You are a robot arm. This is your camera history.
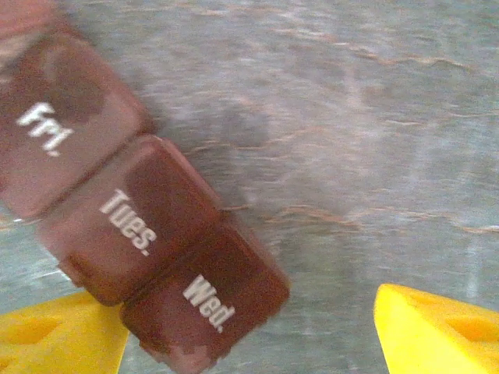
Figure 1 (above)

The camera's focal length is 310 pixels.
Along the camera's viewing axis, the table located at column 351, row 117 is 98mm out.
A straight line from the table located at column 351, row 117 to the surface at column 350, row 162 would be 15mm long.
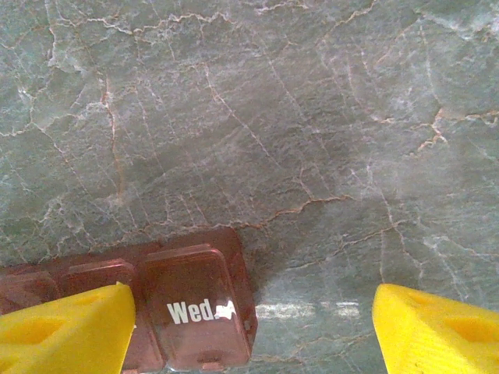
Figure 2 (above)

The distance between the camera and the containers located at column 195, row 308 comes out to 92mm.
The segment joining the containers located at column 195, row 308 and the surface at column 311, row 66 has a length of 82mm.
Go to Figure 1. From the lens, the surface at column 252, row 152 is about 97mm away.
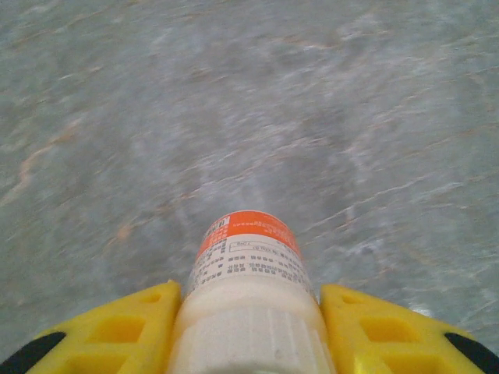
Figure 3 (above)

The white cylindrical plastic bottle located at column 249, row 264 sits 91mm from the camera.
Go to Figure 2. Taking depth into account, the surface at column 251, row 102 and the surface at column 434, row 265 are 80mm apart.
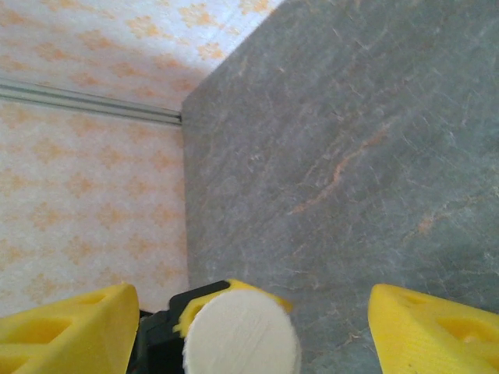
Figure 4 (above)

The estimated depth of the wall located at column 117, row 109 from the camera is 732mm.
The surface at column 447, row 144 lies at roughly 265mm from the camera.
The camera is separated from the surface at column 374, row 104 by 325mm.
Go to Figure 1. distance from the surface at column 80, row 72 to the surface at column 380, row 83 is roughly 86mm
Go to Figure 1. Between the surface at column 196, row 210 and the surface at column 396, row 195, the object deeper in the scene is the surface at column 396, row 195.
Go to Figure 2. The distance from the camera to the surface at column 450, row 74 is 88mm.
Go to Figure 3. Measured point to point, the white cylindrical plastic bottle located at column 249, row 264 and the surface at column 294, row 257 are 18mm apart.
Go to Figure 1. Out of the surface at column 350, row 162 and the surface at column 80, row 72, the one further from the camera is the surface at column 350, row 162.
